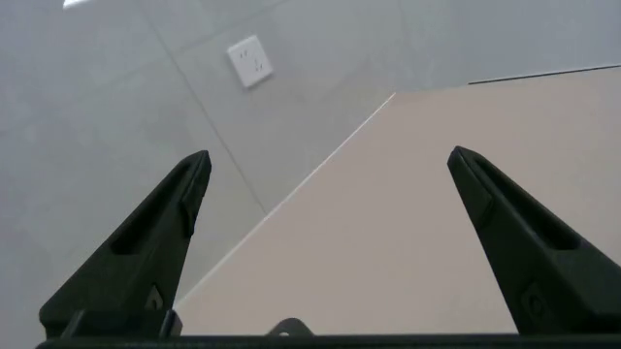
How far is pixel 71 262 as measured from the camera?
50.2 centimetres
